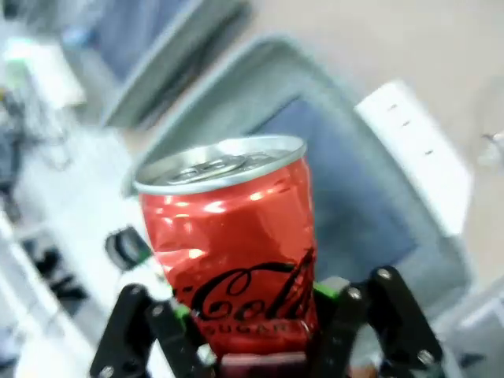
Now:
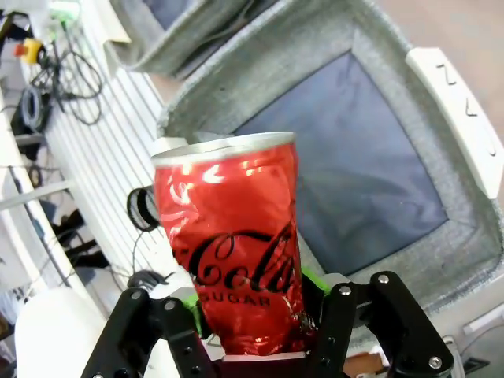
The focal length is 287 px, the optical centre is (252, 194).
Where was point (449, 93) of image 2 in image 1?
[401, 135]
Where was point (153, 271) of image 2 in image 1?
hidden
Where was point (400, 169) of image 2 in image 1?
[362, 205]
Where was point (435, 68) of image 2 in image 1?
[387, 112]
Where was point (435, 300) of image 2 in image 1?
hidden
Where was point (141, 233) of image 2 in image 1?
[122, 273]
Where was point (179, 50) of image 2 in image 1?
[138, 110]
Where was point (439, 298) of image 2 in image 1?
hidden
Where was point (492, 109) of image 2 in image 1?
[452, 134]
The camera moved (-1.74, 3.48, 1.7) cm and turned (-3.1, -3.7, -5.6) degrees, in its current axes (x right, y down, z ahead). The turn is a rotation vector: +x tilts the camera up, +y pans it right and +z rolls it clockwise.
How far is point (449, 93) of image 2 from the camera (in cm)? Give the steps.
In image 1: (401, 135)
Lens distortion: too large to triangulate
Depth ≈ 17.5 cm
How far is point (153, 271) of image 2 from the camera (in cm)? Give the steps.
In image 1: hidden, so can't triangulate
Depth ≈ 64.0 cm
